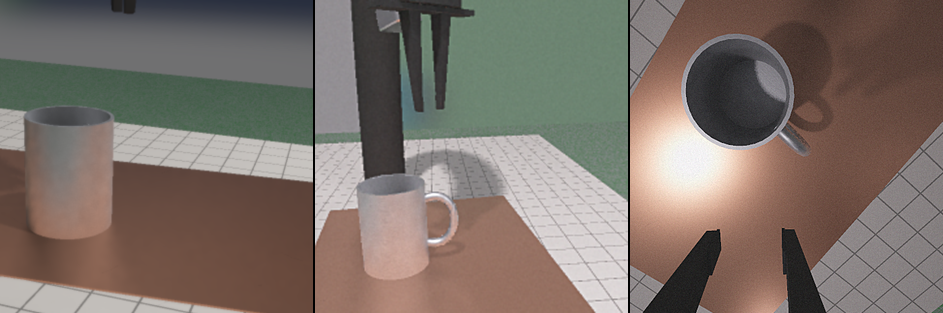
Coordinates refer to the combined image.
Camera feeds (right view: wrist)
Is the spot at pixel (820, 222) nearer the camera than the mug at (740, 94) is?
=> No.
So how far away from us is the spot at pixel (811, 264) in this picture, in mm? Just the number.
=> 311
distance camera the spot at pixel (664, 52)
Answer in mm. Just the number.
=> 244
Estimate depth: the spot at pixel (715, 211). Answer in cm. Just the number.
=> 28.9
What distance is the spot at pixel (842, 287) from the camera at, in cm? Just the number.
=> 32.2
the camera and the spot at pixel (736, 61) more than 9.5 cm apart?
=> Yes.
